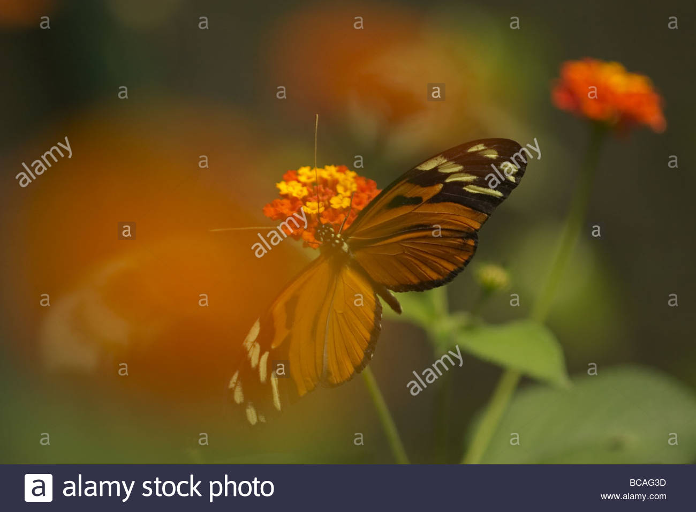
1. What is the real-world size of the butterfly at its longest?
74 millimetres
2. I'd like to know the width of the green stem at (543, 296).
3 millimetres
